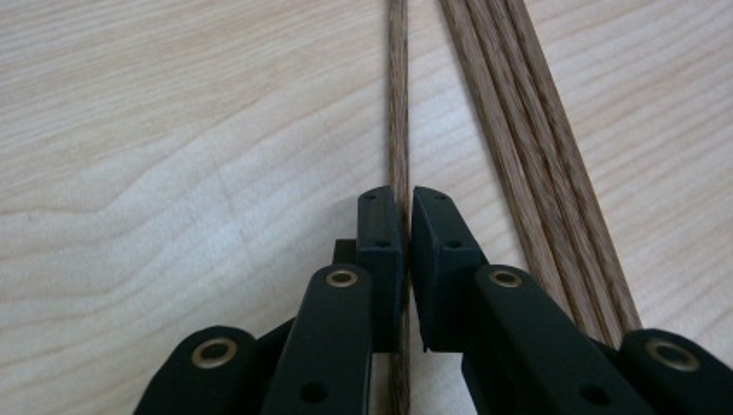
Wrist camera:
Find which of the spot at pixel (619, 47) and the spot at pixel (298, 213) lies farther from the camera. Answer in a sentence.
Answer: I'd go with the spot at pixel (619, 47).
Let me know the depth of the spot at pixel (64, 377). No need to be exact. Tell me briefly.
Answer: 0.10 metres, roughly.
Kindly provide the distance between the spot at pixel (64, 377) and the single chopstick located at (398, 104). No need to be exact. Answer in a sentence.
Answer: My estimate is 0.12 metres.
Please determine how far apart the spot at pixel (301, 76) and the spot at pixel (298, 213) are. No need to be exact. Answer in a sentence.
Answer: I get 0.05 metres.
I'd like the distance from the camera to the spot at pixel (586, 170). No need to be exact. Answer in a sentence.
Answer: The camera is 0.12 metres from the spot at pixel (586, 170).
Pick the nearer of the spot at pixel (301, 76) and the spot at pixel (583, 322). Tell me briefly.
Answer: Looks like the spot at pixel (583, 322).
